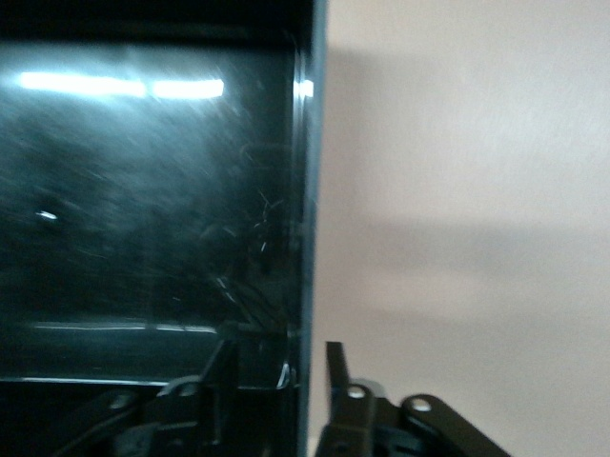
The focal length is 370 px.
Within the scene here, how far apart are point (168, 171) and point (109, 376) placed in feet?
0.400

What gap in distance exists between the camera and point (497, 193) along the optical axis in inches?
8.45

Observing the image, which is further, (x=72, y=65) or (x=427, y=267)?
(x=427, y=267)

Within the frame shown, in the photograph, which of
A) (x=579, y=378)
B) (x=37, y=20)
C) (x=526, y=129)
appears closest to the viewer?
(x=37, y=20)

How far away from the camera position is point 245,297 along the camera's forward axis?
0.202 metres

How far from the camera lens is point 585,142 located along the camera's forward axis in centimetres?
21.0

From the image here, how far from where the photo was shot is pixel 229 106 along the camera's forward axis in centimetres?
18.5

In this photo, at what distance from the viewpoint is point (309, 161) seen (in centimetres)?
15.2

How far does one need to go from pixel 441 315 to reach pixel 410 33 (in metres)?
0.165

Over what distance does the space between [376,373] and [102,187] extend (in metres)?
0.195

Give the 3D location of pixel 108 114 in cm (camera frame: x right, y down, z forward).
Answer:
(-10.1, -5.8, 18.5)

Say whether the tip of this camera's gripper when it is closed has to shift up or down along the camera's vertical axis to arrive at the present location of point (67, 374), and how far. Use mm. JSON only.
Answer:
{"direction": "down", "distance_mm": 22}

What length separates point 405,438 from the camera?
10.3cm

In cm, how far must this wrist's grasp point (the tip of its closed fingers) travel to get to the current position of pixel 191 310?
6.8

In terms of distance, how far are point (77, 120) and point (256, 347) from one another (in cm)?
15.2

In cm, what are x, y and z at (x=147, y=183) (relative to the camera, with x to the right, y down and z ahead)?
(-8.3, -2.4, 19.1)

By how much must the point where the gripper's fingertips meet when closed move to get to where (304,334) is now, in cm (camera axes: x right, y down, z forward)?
(0.9, -1.0, 1.1)

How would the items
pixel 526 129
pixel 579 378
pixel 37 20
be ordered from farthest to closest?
pixel 579 378, pixel 526 129, pixel 37 20

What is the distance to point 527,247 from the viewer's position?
0.725 feet

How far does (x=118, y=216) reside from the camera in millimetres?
194

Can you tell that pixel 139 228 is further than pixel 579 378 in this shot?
No

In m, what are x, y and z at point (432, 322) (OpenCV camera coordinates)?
(0.078, 0.058, 0.229)

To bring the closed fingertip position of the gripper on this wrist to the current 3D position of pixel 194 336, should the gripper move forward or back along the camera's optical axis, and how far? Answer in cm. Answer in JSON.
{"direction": "forward", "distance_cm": 4.2}

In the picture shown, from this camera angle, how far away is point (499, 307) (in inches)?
8.99

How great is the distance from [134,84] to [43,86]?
4.6 cm

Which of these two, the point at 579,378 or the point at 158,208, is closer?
the point at 158,208

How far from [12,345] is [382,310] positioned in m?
0.213
